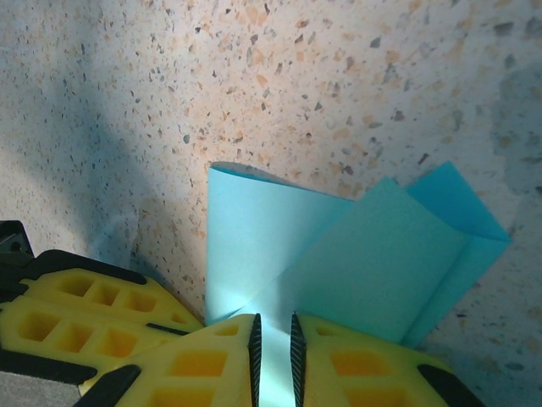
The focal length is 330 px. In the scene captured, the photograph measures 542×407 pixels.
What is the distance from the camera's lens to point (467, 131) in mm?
61

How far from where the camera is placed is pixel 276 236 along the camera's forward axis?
3.64 inches

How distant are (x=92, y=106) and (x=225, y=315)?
0.367 ft

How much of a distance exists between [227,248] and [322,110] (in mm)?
52

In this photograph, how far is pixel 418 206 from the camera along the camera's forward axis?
6.7 cm

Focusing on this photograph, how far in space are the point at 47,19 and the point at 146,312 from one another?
15.4cm

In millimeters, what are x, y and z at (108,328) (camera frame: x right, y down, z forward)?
(-52, 39, 104)

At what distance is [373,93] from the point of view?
0.070m

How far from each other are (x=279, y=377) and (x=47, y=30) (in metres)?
0.194

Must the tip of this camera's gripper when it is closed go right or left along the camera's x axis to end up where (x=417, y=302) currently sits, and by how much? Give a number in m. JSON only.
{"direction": "right", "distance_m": 0.029}

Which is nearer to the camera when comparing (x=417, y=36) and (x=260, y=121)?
(x=417, y=36)

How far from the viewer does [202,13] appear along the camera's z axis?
97 millimetres

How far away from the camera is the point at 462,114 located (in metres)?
0.061

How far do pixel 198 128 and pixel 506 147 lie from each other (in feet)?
0.272

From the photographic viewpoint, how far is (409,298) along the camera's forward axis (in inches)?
2.77

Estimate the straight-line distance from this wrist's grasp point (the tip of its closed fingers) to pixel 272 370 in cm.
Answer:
1.8

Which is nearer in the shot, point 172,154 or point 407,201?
point 407,201

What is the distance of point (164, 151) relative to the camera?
12.1 centimetres

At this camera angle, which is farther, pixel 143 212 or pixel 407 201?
pixel 143 212

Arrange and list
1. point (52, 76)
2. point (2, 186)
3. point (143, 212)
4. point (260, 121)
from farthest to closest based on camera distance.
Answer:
point (2, 186) > point (52, 76) > point (143, 212) > point (260, 121)

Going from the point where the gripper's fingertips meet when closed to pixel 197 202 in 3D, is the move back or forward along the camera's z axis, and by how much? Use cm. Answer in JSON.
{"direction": "forward", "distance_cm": 2.0}

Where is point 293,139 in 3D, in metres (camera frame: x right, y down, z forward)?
(0.005, -0.017, 0.085)

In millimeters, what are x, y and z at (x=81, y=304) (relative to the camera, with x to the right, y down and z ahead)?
(-64, 33, 110)

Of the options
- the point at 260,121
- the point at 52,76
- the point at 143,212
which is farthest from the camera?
the point at 52,76

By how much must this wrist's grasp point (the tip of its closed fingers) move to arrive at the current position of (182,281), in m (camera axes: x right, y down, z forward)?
(-0.036, -0.006, 0.035)

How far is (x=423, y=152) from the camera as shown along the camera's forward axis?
66 millimetres

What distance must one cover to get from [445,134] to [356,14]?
3.1 cm
